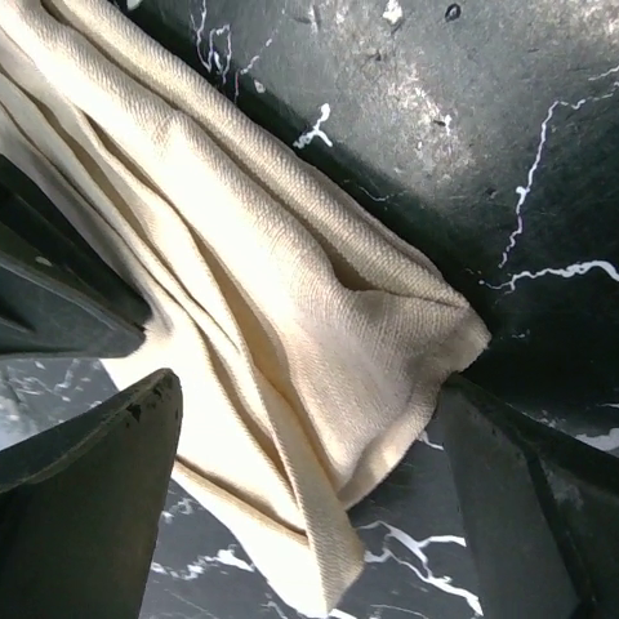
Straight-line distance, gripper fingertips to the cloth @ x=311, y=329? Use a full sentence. The straight-line distance between the gripper tips and the cloth is 0.014 meters.
